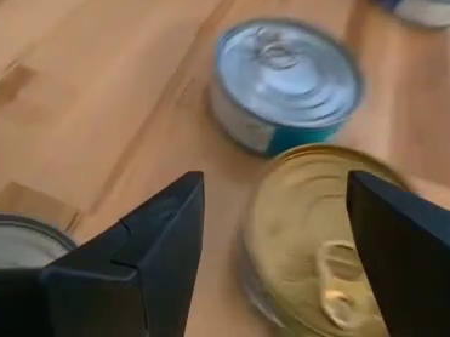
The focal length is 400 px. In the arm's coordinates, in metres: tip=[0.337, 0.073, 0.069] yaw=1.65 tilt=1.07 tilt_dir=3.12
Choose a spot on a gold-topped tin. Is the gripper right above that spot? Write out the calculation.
Gold-topped tin: pixel (300, 250)
Where the gripper would land: (232, 283)
Offset right in the image ≈ 0.022 m
Offset up in the image ≈ 0.005 m
Image right, in the arm's axes = (cos(yaw), sin(yaw)) = (cos(1.65), sin(1.65)) = (-0.079, 0.997)
Image up, in the arm's axes = (-sin(yaw), cos(yaw)) = (-0.997, -0.079)
Move = offset right · image right + offset up · image up = 0.022 · (-0.079, 0.997) + 0.005 · (-0.997, -0.079) = (-0.007, 0.022) m
Goal = tip + move = (0.337, 0.073) + (-0.007, 0.022) = (0.330, 0.095) m
Distance to move = √((-0.007)² + 0.022²) = 0.023 m
Lined up (within 0.02 m)? 0.023 ≥ 0.02, so no
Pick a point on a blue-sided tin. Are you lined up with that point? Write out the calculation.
Blue-sided tin: pixel (286, 89)
Where the gripper would land: (232, 283)
Offset right in the image ≈ 0.022 m
Offset up in the image ≈ 0.094 m
Image right, in the arm's axes = (cos(yaw), sin(yaw)) = (cos(1.65), sin(1.65)) = (-0.079, 0.997)
Image up, in the arm's axes = (-sin(yaw), cos(yaw)) = (-0.997, -0.079)
Move = offset right · image right + offset up · image up = 0.022 · (-0.079, 0.997) + 0.094 · (-0.997, -0.079) = (-0.095, 0.015) m
Goal = tip + move = (0.337, 0.073) + (-0.095, 0.015) = (0.242, 0.088) m
Distance to move = √((-0.095)² + 0.015²) = 0.096 m
Lined up (within 0.02 m)? 0.096 ≥ 0.02, so no
